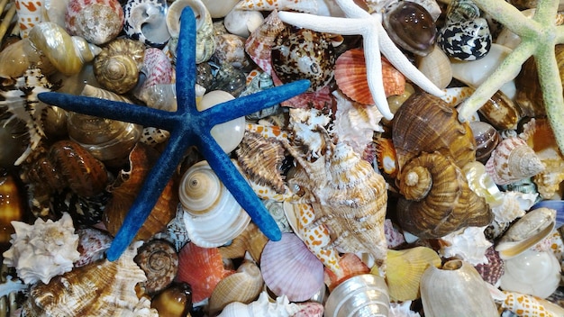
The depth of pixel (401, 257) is 488 mm.
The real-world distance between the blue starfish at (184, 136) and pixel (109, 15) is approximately 105 mm.
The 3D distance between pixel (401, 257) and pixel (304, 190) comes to 86 mm.
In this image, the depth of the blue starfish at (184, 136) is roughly 395 mm.
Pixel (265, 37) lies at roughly 467 mm from the camera.
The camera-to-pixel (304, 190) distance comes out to 460 mm.
